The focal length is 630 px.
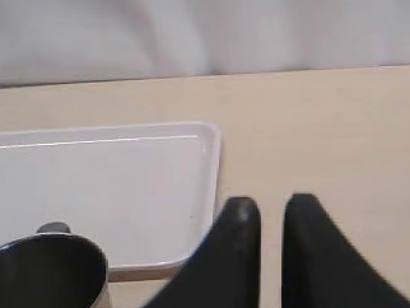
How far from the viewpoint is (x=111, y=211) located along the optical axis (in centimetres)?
52.2

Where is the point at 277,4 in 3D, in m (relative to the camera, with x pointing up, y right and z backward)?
(0.166, 0.079, -0.680)

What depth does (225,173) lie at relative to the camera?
1.815ft

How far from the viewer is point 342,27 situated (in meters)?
0.691

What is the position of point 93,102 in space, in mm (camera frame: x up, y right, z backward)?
(58, -123, -707)

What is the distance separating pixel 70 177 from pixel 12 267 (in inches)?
8.30

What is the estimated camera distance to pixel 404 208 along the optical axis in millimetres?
485

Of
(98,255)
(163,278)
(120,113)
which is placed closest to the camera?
(98,255)

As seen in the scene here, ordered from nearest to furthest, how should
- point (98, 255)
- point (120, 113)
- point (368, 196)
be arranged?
point (98, 255)
point (368, 196)
point (120, 113)

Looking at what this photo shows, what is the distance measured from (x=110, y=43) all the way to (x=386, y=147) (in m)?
0.341

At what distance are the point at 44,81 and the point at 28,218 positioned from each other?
0.902 feet

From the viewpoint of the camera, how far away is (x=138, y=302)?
17.20 inches

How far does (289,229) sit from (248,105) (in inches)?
22.39

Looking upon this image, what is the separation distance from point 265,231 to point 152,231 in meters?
0.087

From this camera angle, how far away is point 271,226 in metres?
0.482

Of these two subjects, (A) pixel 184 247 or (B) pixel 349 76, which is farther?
(B) pixel 349 76

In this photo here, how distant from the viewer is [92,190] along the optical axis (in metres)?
0.553

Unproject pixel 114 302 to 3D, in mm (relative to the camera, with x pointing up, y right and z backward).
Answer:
(-98, -60, -438)

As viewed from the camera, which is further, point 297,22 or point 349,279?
point 297,22

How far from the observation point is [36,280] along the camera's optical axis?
373mm

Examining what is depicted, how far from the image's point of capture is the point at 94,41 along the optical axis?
72.4cm

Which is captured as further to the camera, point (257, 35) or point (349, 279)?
point (257, 35)

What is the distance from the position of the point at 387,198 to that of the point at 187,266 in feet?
1.426
